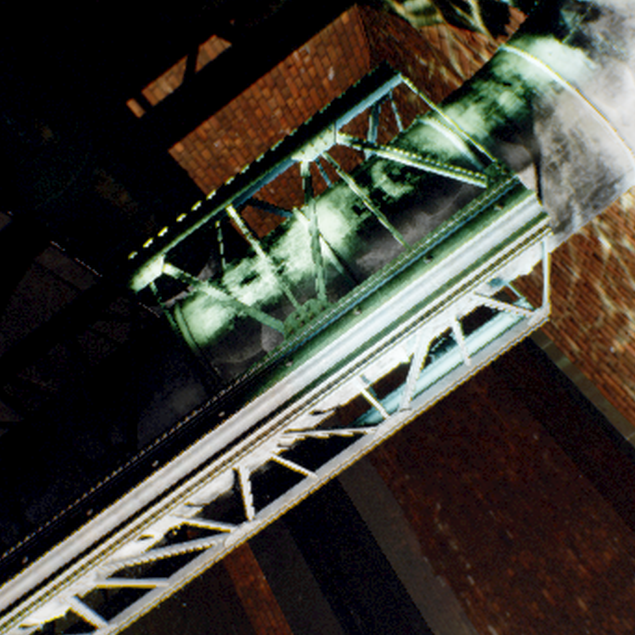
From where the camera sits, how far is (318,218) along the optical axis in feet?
6.09

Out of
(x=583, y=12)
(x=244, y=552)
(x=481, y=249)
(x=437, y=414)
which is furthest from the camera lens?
(x=437, y=414)

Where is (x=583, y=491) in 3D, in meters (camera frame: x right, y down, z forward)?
(4.64, 3.04, 10.30)

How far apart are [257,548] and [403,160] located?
889 cm

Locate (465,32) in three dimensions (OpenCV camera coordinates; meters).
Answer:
(1.06, -2.05, 4.35)

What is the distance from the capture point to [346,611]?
30.3 ft

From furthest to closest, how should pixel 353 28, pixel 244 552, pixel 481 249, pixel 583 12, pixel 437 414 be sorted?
pixel 437 414, pixel 244 552, pixel 353 28, pixel 583 12, pixel 481 249

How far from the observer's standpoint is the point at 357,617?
9346mm

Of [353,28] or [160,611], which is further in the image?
[160,611]

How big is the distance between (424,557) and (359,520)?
1.36 metres

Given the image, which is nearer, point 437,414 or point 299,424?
point 299,424

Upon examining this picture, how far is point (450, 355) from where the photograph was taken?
224 cm

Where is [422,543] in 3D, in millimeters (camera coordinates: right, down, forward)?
(1924, 4171, 10837)

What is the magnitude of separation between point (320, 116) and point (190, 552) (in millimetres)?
1667

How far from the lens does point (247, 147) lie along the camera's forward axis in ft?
22.5

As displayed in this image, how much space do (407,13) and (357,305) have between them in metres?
4.00

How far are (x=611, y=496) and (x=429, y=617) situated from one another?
374 cm

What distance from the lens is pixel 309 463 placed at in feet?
7.40

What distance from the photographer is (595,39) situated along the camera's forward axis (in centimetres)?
167

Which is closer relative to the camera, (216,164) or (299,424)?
(299,424)

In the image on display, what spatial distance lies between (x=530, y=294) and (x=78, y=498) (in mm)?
5796

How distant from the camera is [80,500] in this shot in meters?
1.62

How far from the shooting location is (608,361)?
583 cm
